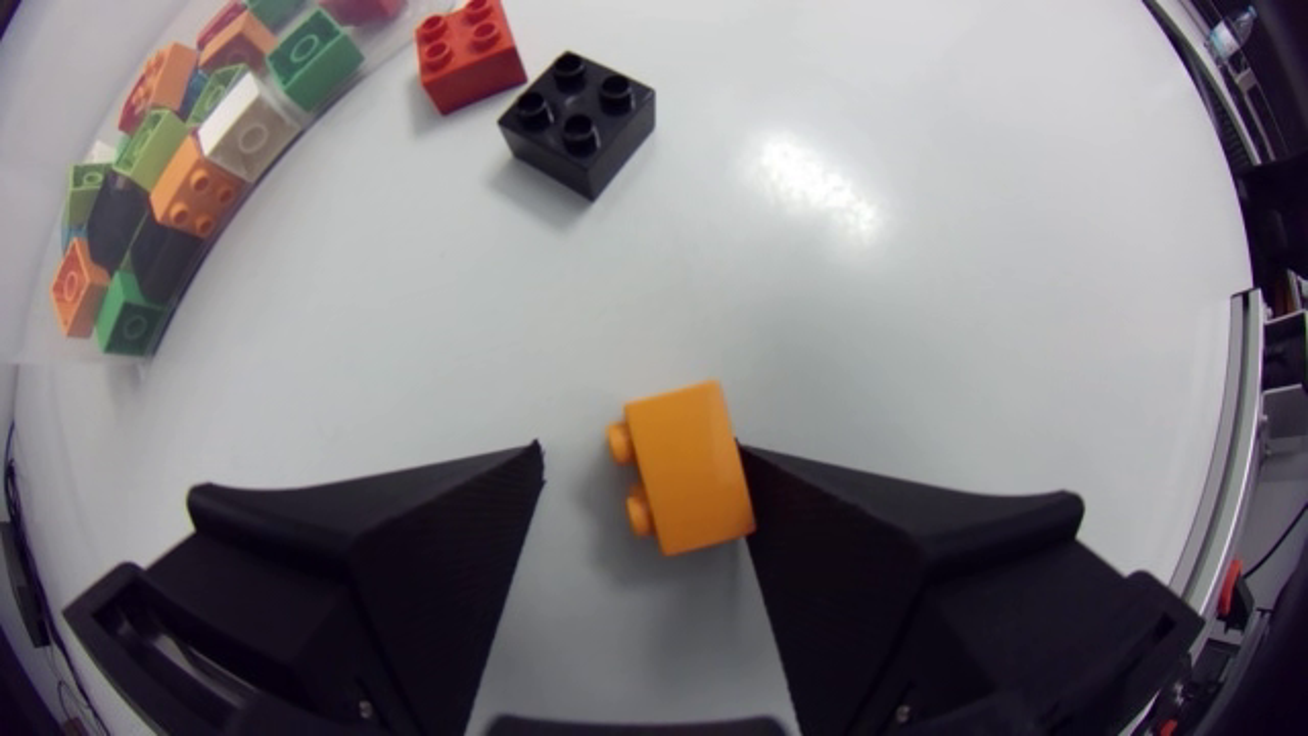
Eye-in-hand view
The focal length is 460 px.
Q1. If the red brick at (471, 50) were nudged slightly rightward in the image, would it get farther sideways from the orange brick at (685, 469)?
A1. No.

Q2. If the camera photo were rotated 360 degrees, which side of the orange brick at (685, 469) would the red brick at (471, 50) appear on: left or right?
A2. Left.

